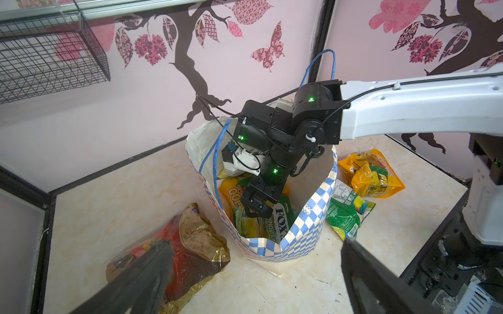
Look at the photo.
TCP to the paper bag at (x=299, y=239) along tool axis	10.3 centimeters.
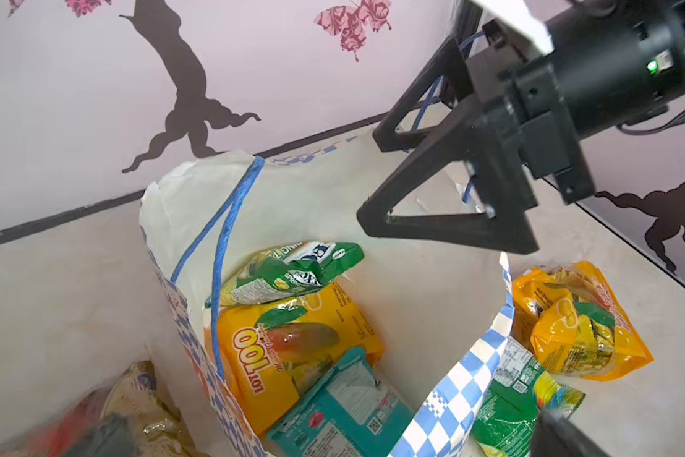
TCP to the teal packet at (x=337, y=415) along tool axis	24.1 centimeters.
